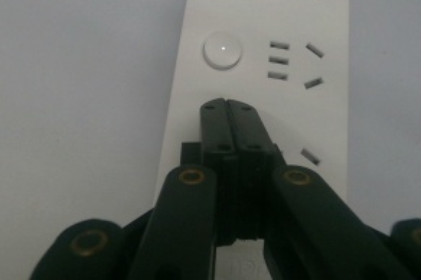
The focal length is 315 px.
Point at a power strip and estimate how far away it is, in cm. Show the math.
Pixel: (288, 13)
Endpoints: (178, 60), (348, 66)
Apparent span = √((348 − 178)² + (66 − 60)²) = 170 px
Actual span ≈ 7.0 cm
Distance = focal length × actual span ÷ apparent span = 315 × 7.0 ÷ 170 = 13.0 cm
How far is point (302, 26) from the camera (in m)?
0.13
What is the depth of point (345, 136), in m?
0.12
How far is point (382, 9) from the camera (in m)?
0.17
